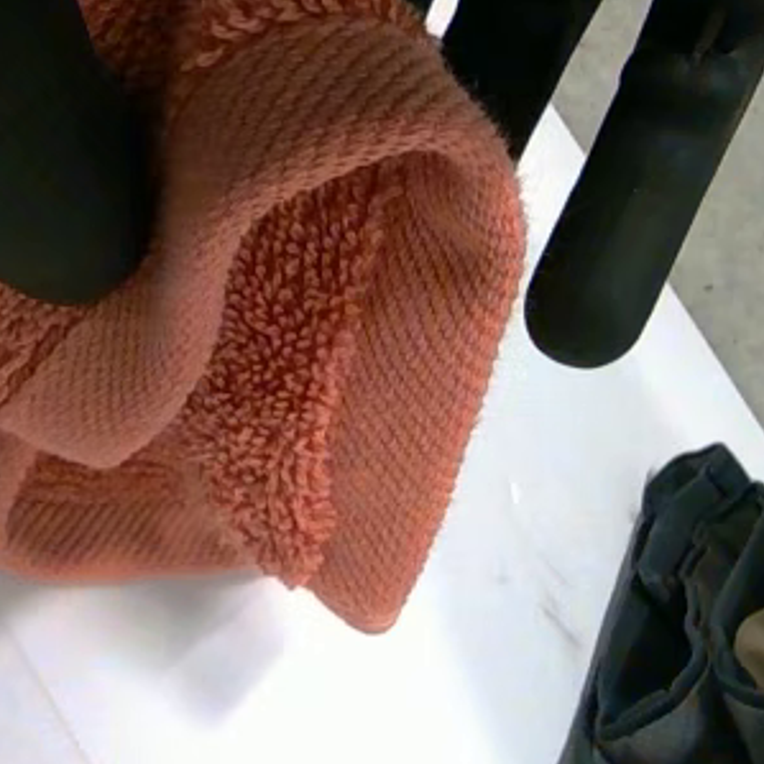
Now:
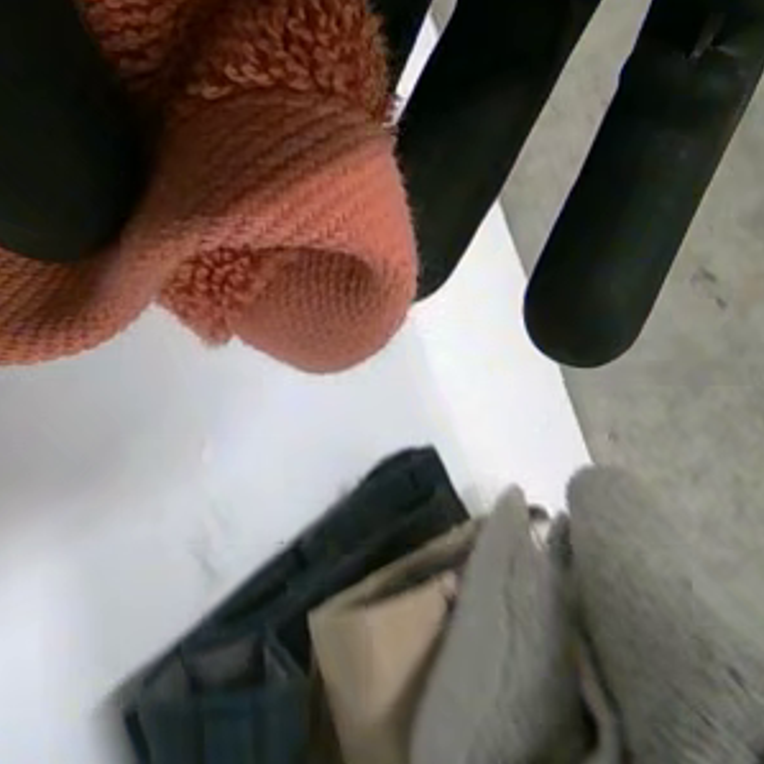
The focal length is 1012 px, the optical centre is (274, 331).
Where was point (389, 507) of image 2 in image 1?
[704, 520]
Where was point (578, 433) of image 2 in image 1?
[757, 423]
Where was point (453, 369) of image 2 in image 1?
[655, 373]
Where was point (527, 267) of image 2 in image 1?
hidden
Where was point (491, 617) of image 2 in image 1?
out of view
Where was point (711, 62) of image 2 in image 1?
on the gripper
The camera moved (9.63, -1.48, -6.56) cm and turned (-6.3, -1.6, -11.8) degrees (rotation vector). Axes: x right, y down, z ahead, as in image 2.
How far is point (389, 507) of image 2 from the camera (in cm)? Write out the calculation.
Same point in image 1: (704, 520)
Lens distortion: small
Corrected for the turn = (704, 520) rotated by (6.3, 1.6, 11.8) degrees = (693, 495)
Shift in x = 693 − 389 = 304 px
Pixels from centre = 693 − 274 = 419 px
Depth = (focal length × move right − pixels from centre × move ahead) / shift = (1012 × 9.63 − 419 × (-6.56)) / 304 = (9745.56 − (-2748.64)) / 304 = 12494.2 / 304 = 41.1 cm
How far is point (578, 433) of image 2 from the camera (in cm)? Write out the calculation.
Same point in image 1: (757, 423)
Lens distortion: small
Corrected for the turn = (757, 423) rotated by (6.3, 1.6, 11.8) degrees = (769, 413)
Shift in x = 769 − 578 = 191 px
Pixels from centre = 769 − 274 = 495 px
Depth = (focal length × move right − pixels from centre × move ahead) / shift = (1012 × 9.63 − 495 × (-6.56)) / 191 = (9745.56 − (-3247.2)) / 191 = 12992.76 / 191 = 68.0 cm
